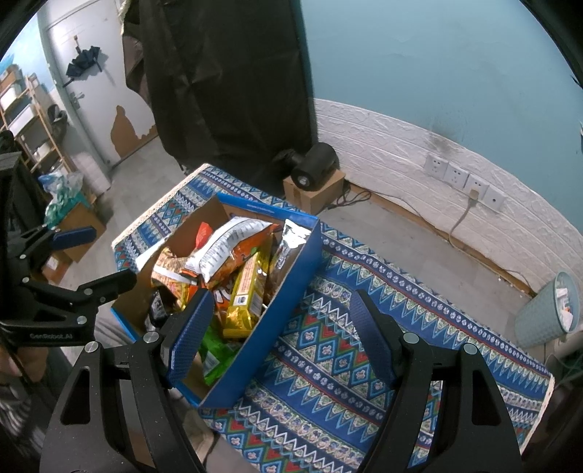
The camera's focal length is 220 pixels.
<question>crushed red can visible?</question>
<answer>no</answer>
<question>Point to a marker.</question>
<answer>I can't spot any marker.</answer>
<question>I want to know how far the cloth near (334, 349) is from the camera.</question>
<answer>Around 30.7 centimetres.</answer>
<question>Estimate the distance from the camera to the blue-edged cardboard box near (292, 277).</question>
<answer>It's 29.5 centimetres away.</answer>
<question>How far does the camera sit from the yellow biscuit pack?</question>
<answer>The yellow biscuit pack sits about 28.3 centimetres away.</answer>
